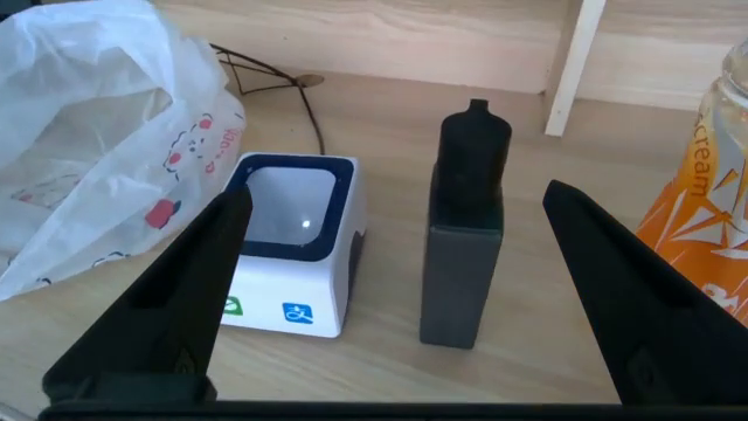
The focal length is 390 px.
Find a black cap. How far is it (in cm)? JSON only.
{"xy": [473, 158], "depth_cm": 16.9}
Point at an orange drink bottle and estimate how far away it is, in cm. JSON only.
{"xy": [714, 222], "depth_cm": 16.2}
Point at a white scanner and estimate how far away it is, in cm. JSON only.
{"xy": [292, 253], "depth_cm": 23.1}
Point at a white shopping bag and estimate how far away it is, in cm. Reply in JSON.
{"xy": [95, 139], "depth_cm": 45.4}
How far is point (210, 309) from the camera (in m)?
0.091
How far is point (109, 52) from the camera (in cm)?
43.4
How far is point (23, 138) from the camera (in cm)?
40.9
